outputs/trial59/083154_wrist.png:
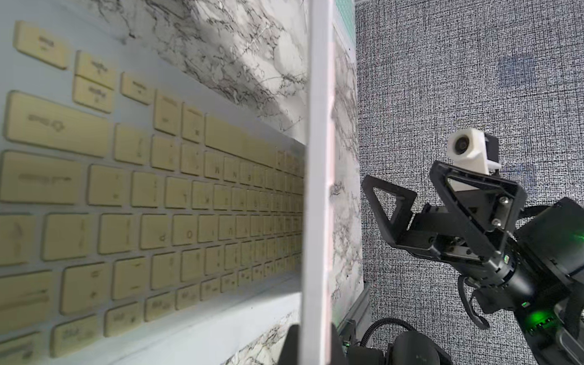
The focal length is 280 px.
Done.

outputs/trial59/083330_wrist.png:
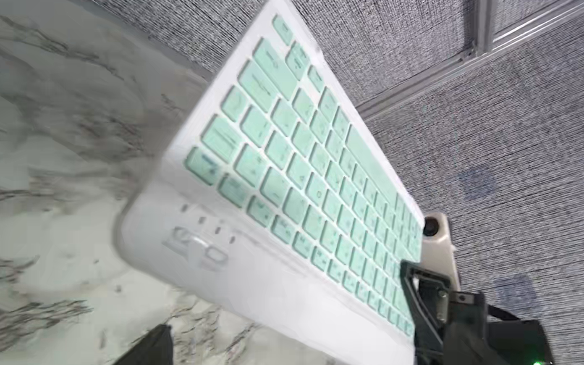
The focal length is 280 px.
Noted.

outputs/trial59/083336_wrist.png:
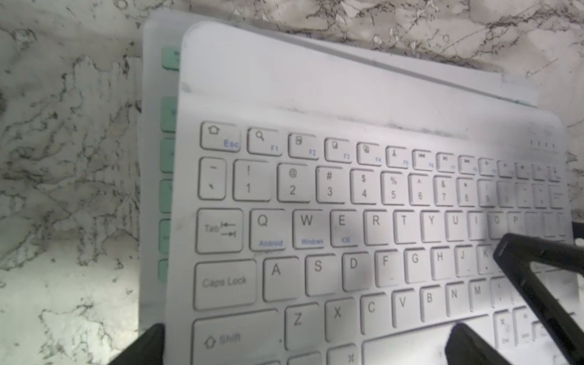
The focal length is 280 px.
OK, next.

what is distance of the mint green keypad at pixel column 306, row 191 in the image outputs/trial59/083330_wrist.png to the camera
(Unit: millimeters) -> about 158 millimeters
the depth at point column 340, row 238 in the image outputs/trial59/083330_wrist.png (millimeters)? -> about 176 millimeters
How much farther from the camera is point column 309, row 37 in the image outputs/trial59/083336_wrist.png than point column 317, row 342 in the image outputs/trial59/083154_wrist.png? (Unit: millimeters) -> 112 millimeters
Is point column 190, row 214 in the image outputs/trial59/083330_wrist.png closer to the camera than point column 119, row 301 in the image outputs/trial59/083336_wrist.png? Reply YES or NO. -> YES
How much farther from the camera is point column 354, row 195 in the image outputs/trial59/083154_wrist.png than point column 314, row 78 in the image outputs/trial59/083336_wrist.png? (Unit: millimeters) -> 488 millimeters
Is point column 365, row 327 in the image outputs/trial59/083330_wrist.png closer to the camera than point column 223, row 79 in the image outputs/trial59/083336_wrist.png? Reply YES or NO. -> NO
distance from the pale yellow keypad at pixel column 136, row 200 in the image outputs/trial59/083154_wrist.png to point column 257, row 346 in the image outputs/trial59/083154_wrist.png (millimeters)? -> about 164 millimeters
